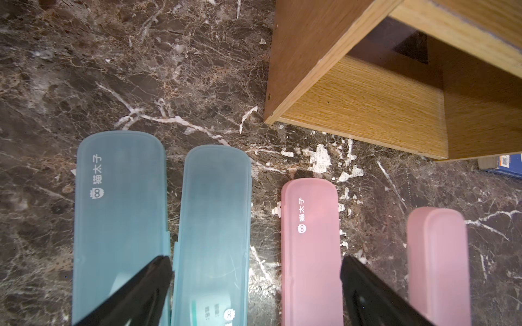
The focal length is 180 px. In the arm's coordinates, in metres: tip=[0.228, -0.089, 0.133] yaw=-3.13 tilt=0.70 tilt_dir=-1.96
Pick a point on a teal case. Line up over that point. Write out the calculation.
Teal case: at (213, 245)
Spot straight below the gripper: (223, 229)
Offset right in the picture: about -0.010 m
Offset up in the picture: about -0.015 m
Picture right, in the arm's axes = (cos(yaw), sin(yaw)) = (cos(-3.13), sin(-3.13)) = (-1.000, -0.012)
Picture up, in the arm's axes = (-sin(yaw), cos(yaw)) = (0.012, -1.000)
Move = offset right * picture right + offset up * picture up = -0.010 * (-1.000, -0.012) + (-0.015) * (0.012, -1.000) = (0.010, 0.015) m
New position = tip + move = (0.228, -0.089) + (0.010, 0.015) = (0.238, -0.074) m
Length of the move = sqrt(0.010^2 + 0.015^2) = 0.018 m
Lined up before moving (within 0.02 m)? 0.018 < 0.02, so yes
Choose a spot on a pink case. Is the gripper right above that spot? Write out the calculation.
Pink case: at (312, 287)
Spot straight below the gripper: (223, 229)
Offset right in the picture: about 0.104 m
Offset up in the picture: about -0.065 m
Picture right, in the arm's axes = (cos(yaw), sin(yaw)) = (cos(-3.13), sin(-3.13)) = (-1.000, -0.012)
Picture up, in the arm's axes = (-sin(yaw), cos(yaw)) = (0.012, -1.000)
Move = offset right * picture right + offset up * picture up = 0.104 * (-1.000, -0.012) + (-0.065) * (0.012, -1.000) = (-0.105, 0.064) m
New position = tip + move = (0.228, -0.089) + (-0.105, 0.064) = (0.123, -0.025) m
Length of the move = sqrt((-0.105)^2 + 0.064^2) = 0.123 m
Lined up (within 0.02 m)? 0.123 >= 0.02, so no
